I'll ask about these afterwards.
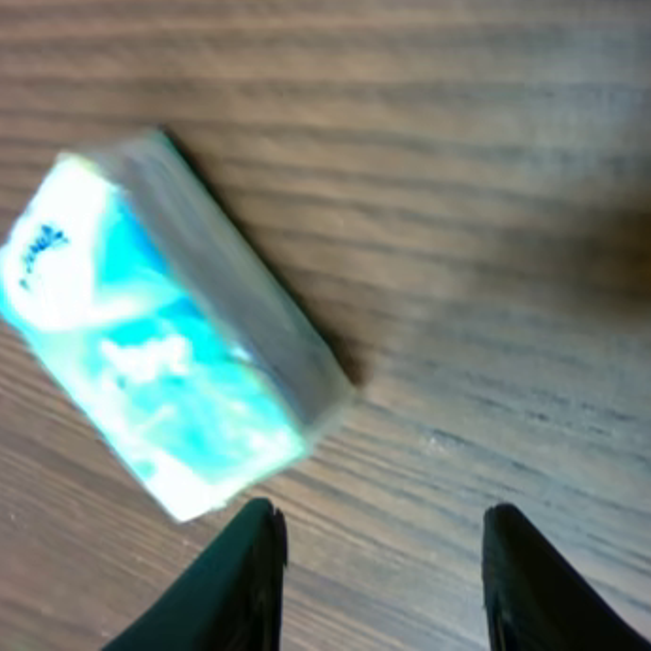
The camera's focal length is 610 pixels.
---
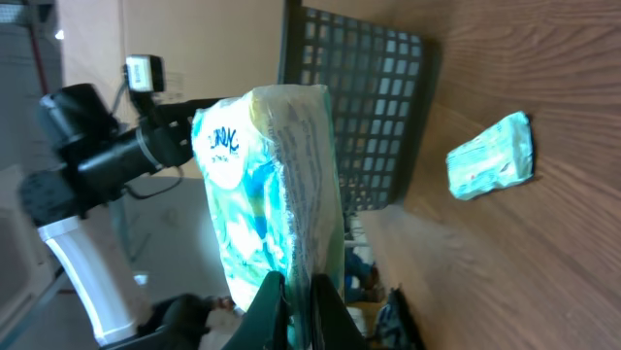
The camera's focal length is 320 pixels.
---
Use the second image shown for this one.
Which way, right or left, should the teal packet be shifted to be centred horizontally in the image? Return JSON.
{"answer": "left"}
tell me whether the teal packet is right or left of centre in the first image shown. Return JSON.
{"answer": "left"}
